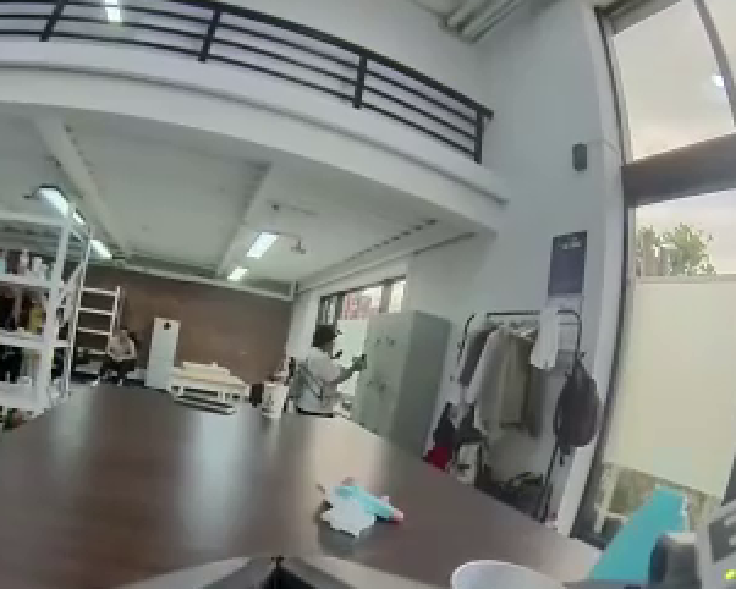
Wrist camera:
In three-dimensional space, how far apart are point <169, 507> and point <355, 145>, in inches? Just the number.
112.9
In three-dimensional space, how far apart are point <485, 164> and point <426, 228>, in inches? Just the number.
33.7
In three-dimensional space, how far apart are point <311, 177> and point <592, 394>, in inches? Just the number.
105.1
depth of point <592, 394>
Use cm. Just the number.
206.5
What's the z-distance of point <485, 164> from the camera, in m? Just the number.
3.597
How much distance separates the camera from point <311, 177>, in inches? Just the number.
128.1
